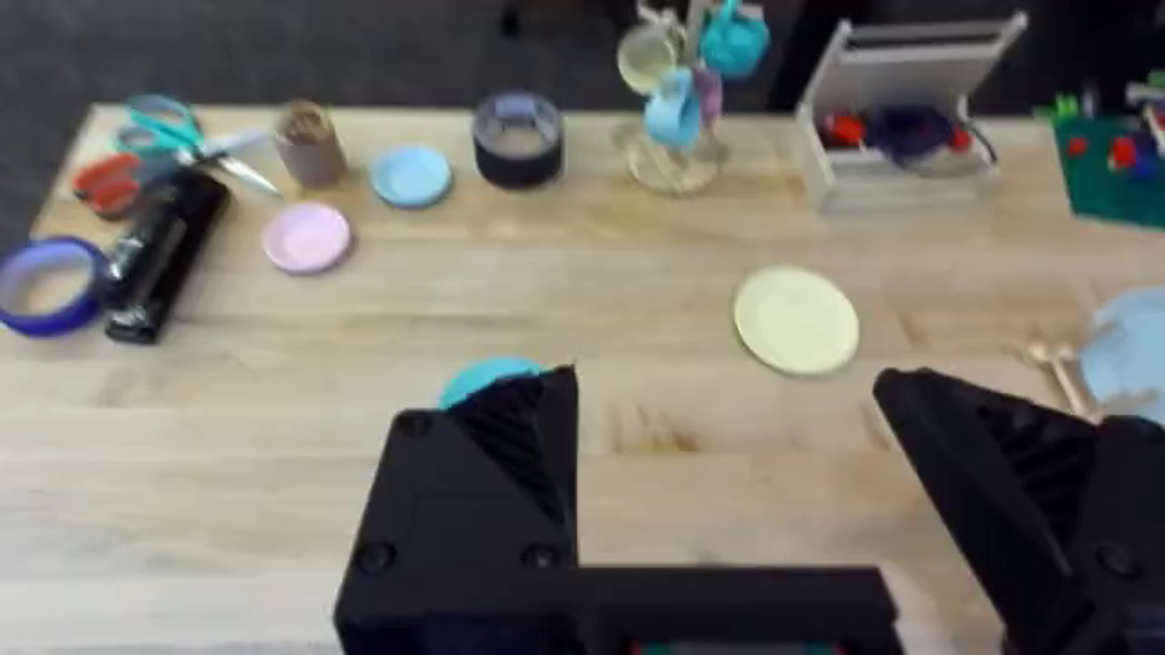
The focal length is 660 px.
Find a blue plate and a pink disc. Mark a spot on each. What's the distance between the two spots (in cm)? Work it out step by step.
Blue plate: pixel (410, 170), depth ≈ 69.6 cm
Pink disc: pixel (310, 233), depth ≈ 64.8 cm
Gap across the image ≈ 11.3 cm
Depth gap = 69.6 − 64.8 = 4.8 cm
Total distance = √(gap across the image² + depth gap²) = √(11.3² + 4.8²) = 12.3 cm
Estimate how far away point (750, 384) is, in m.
0.591
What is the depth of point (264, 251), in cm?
63.0
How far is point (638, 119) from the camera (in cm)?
75.6
